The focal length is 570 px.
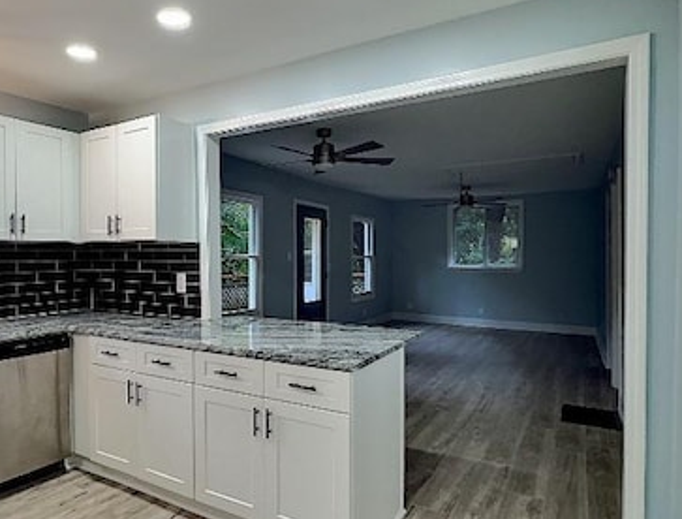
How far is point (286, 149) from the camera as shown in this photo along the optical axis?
16.7 feet

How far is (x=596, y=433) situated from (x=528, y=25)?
2.86m

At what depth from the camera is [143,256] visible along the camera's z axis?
3753 millimetres

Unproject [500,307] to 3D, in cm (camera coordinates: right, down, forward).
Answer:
(247, 76, 948)

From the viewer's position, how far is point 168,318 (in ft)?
11.5

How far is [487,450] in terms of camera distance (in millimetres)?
3744

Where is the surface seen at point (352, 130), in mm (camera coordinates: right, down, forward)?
(66, -1059, 4721)

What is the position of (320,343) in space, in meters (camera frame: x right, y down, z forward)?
(-0.11, 0.38, 2.62)

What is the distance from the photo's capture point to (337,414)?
89.6 inches

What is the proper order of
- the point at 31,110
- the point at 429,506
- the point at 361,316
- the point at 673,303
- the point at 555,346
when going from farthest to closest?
the point at 361,316 > the point at 555,346 > the point at 31,110 > the point at 429,506 > the point at 673,303

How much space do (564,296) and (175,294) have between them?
688 centimetres

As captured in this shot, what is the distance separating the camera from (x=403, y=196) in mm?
9416

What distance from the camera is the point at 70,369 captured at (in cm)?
313

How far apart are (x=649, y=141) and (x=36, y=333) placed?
118 inches

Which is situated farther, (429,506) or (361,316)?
(361,316)

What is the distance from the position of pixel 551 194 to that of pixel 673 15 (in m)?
7.02

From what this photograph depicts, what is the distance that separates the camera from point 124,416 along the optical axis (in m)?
2.91

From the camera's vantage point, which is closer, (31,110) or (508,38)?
(508,38)

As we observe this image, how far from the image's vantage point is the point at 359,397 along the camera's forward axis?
7.53 feet

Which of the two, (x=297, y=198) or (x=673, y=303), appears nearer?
(x=673, y=303)

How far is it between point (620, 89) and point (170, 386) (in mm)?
3301

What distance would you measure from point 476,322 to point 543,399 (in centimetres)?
474

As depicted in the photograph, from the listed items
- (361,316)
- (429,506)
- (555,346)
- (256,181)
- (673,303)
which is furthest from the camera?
(361,316)
